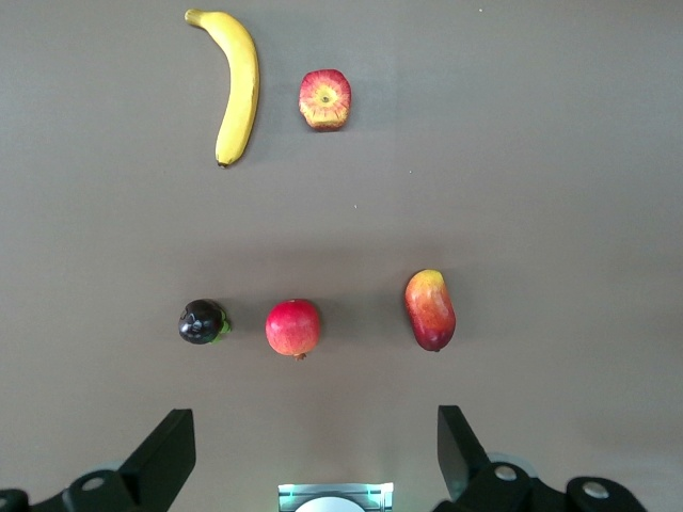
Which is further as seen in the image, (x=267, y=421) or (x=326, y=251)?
(x=267, y=421)

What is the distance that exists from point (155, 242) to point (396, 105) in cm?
38.8

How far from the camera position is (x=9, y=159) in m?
0.556

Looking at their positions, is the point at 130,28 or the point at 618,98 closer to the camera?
the point at 130,28

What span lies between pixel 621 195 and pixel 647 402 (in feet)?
1.161

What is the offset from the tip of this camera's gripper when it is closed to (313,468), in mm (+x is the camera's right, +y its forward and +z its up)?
(-43, 528, -288)

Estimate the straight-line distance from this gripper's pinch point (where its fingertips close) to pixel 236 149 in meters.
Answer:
0.444

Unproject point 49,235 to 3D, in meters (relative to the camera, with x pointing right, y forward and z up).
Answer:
(-0.420, 0.584, 0.036)

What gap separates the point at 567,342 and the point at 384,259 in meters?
0.321

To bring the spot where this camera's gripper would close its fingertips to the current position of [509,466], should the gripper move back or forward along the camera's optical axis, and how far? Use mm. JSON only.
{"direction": "back", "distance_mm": 58}

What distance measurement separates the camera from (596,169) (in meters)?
0.578

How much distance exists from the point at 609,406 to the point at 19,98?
0.985 meters

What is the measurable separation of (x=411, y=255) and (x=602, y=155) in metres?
0.300

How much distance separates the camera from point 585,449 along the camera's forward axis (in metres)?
0.696

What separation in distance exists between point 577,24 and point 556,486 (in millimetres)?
728

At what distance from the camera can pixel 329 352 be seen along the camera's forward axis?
2.095 feet

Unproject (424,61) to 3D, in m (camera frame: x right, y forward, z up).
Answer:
(0.104, 0.539, 0.261)

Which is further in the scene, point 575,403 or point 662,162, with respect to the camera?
point 575,403

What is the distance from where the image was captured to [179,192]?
57.3cm

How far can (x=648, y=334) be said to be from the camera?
644 mm

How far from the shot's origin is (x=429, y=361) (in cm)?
64.7

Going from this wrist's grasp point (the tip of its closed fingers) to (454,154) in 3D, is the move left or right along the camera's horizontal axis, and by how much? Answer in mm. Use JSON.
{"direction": "right", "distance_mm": 161}

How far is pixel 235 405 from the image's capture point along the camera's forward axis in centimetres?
65.8

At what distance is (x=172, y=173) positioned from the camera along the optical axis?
56.7 centimetres

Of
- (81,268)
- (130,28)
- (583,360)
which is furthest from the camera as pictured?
(583,360)

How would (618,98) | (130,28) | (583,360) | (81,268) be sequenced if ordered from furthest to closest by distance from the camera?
(583,360)
(81,268)
(618,98)
(130,28)

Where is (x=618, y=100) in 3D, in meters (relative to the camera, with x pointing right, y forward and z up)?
(0.371, 0.556, 0.217)
